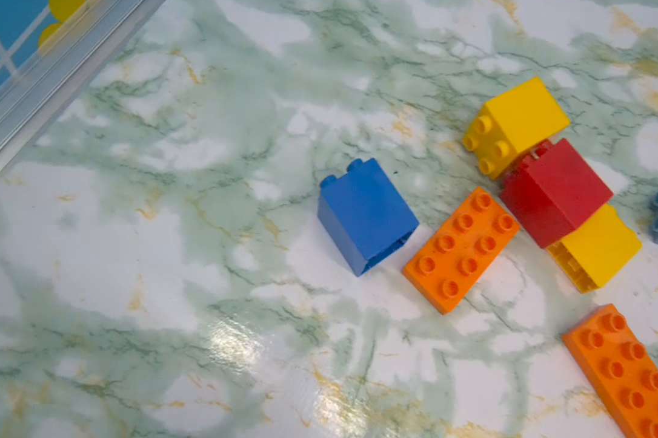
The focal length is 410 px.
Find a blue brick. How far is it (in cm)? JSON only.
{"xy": [366, 216], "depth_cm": 19.1}
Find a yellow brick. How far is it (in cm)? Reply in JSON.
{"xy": [520, 118], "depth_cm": 21.9}
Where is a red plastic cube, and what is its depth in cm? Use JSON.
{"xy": [552, 191], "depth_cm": 20.9}
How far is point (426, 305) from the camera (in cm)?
21.6
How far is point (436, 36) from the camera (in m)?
0.27
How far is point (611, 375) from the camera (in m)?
0.20
